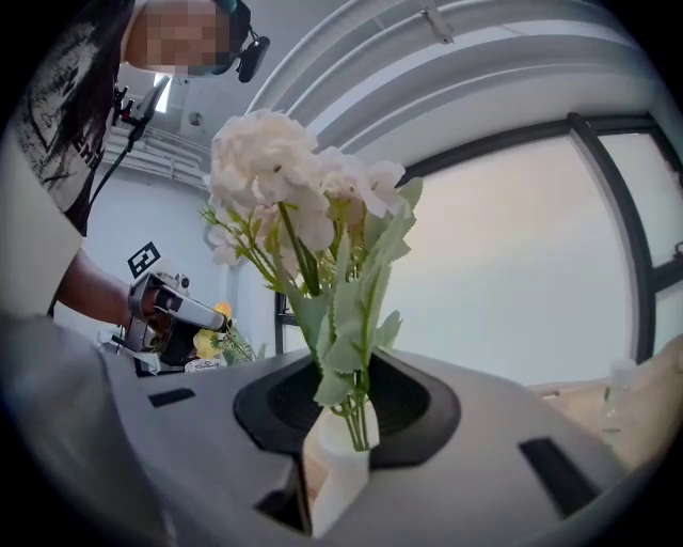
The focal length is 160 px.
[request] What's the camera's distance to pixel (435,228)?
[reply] roughly 71.7cm
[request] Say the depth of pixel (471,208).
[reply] roughly 60.3cm
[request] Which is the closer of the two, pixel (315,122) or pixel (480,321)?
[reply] pixel (480,321)
